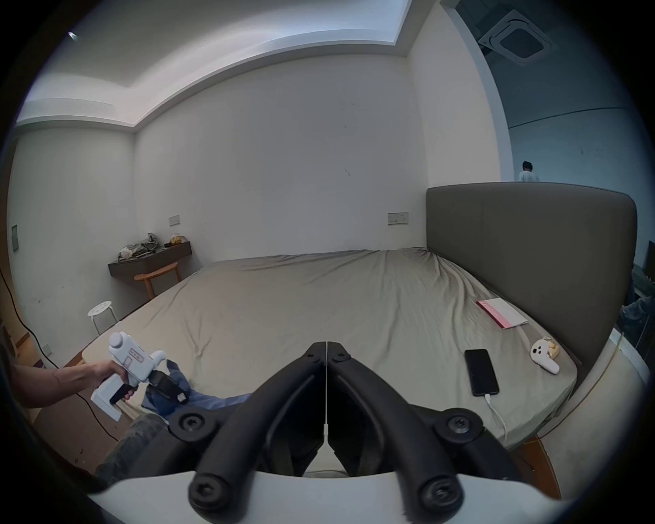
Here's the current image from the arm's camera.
distance from camera to the surface at (399, 219)? Answer in a sentence.
I'd estimate 149.3 centimetres.
Give an estimate of the distance between the surface at (295, 263) and the black phone @ (481, 372). Tell me briefly.
Best guess: 127.8 centimetres.
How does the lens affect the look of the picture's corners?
The corners are dark and the view is curved, as with a fisheye lens.
Which sits in front relative to the camera, the surface at (342, 193) or the surface at (467, 377)? Tell me briefly.
The surface at (467, 377), I think.
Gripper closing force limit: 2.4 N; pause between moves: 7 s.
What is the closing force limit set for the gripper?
2.4 N
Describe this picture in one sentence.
A black gripper points toward a bed with a grey headboard in a white-walled room, with a phone and a few small items on the bed and a person's hand holding a white device at the left.
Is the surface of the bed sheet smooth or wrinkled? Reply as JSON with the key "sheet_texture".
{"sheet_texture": "wrinkled"}
What's the distance from my viewpoint to the black phone @ (481, 372)? Answer in a sentence.
It's about 34.6 centimetres away.
